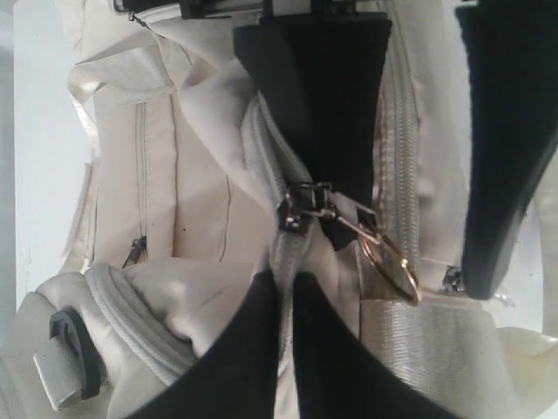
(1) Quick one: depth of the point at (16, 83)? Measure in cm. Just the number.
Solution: 66.5
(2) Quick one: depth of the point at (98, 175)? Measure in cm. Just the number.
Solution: 43.4
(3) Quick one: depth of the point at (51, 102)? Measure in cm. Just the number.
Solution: 58.5
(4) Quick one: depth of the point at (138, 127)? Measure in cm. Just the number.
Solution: 42.2
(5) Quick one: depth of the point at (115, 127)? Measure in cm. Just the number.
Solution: 43.4
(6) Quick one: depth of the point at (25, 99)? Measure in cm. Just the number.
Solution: 63.7
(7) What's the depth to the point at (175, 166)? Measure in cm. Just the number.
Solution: 39.5
